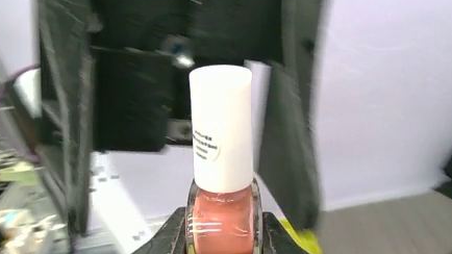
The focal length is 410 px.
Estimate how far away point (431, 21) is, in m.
0.722
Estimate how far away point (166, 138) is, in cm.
20.9
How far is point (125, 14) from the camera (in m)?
0.195
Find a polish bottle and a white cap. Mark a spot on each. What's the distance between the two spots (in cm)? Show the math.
Polish bottle: at (224, 210), depth ≈ 10.8 cm
White cap: at (221, 108), depth ≈ 10.0 cm
Difference in the image plane ≈ 2.6 cm
Depth difference = 10.8 - 10.0 = 0.8 cm
Total distance = √(difference in the image plane² + depth difference²) = √(2.6² + 0.8²) = 2.7 cm
